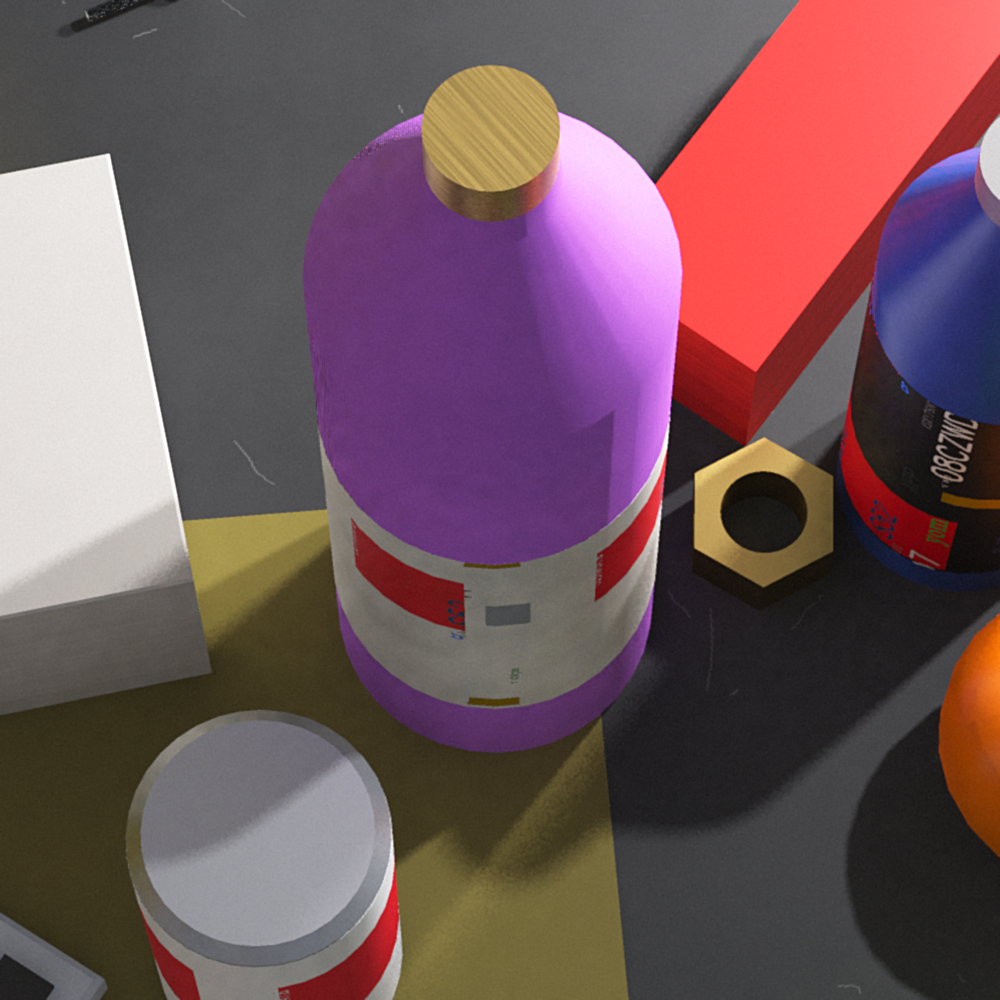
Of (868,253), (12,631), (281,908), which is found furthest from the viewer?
(868,253)

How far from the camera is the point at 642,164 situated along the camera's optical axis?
1.298 m

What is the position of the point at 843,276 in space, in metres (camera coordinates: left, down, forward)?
(-0.096, -0.062, 1.243)

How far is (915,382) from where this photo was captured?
1.131 metres

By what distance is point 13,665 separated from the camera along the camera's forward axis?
1.202m

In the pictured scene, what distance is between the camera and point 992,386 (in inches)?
43.76

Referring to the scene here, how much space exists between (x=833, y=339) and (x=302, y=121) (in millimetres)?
168

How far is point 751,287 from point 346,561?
14.9 centimetres

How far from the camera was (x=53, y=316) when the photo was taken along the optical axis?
119.6 centimetres

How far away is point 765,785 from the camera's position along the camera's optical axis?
48.50 inches

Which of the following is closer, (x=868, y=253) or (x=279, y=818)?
(x=279, y=818)

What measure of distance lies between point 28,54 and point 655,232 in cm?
34.3

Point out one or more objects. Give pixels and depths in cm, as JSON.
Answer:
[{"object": "nut", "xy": [782, 485], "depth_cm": 124.9}, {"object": "can", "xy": [266, 864], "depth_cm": 109.7}]

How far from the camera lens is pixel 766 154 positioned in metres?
1.237

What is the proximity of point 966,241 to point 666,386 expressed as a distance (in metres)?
0.089

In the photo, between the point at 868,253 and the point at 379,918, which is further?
the point at 868,253

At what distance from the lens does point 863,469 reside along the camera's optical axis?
121.5cm

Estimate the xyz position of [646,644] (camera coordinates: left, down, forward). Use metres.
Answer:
(-0.041, 0.040, 1.246)
